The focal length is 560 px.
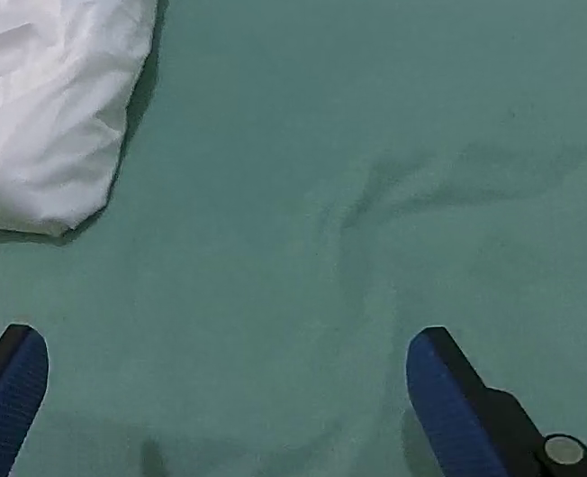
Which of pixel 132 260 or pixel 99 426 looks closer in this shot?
pixel 99 426

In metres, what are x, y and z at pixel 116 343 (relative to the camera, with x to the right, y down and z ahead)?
(-0.068, 0.042, 0.207)

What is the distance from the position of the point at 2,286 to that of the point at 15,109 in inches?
3.40

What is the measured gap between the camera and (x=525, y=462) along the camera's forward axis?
77 millimetres

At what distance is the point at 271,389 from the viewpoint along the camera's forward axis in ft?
0.605

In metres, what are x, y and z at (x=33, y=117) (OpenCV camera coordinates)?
(-0.120, -0.055, 0.232)

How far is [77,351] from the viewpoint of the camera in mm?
210

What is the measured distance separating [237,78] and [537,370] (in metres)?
0.187

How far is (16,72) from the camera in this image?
256mm

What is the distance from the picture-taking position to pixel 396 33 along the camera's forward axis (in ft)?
0.817

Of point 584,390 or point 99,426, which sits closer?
point 584,390

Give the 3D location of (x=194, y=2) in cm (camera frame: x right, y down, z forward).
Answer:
(-5.7, -13.9, 30.4)

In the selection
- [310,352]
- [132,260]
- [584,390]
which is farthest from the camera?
[132,260]

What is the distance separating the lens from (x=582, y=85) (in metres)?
0.208

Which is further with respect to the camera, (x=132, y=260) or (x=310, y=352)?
(x=132, y=260)

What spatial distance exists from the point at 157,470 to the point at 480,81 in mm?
200

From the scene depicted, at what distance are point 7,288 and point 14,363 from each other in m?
0.162

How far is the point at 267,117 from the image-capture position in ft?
0.798

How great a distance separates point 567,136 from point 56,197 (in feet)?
0.724

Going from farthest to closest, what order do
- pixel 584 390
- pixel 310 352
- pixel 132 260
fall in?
pixel 132 260 > pixel 310 352 > pixel 584 390

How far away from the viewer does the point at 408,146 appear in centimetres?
21.7

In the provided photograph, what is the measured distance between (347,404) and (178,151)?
0.452ft

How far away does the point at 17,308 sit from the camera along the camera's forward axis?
0.228 m
